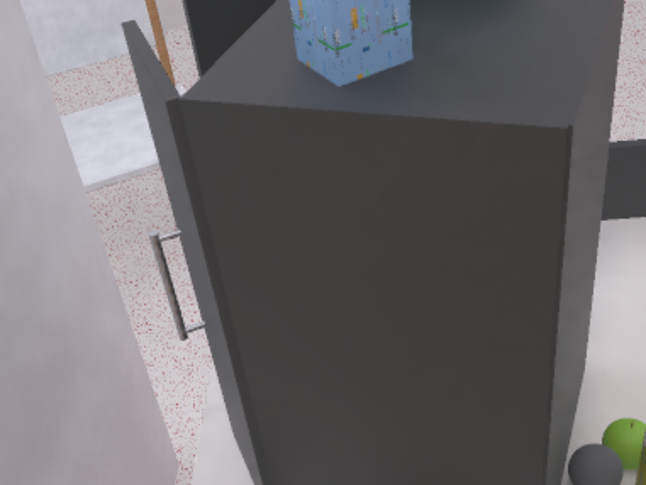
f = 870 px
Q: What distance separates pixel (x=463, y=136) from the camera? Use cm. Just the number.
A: 65.0
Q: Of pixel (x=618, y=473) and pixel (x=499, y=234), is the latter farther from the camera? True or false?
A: False.
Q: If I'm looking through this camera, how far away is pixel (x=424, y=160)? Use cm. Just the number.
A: 67.5
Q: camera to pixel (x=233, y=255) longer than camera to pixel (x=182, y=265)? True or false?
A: False.
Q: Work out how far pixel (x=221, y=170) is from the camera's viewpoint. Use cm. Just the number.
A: 75.5
